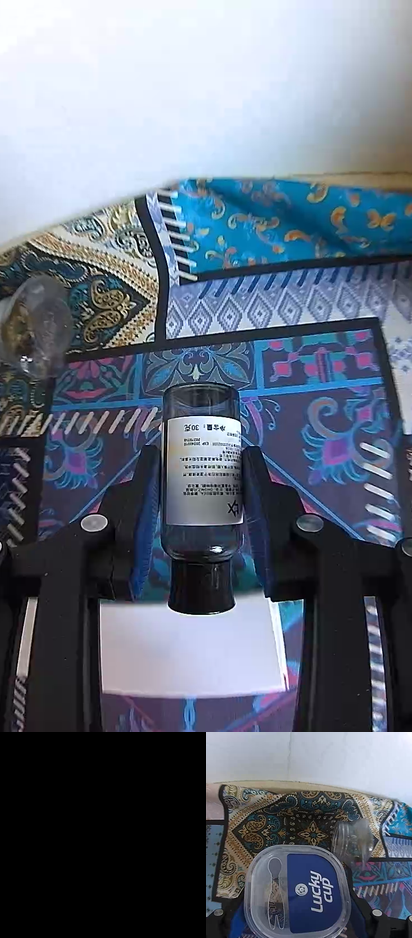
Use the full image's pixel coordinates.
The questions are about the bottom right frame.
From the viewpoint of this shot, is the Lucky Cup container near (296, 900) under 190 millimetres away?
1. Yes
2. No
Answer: 1
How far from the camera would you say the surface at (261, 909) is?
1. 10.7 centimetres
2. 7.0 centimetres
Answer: 2
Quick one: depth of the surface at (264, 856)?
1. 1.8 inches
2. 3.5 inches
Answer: 2
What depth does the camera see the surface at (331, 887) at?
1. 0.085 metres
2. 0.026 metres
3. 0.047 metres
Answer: 1
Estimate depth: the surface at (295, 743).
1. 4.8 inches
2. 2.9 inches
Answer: 1
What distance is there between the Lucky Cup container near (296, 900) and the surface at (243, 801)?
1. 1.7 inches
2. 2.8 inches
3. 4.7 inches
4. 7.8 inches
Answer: 3
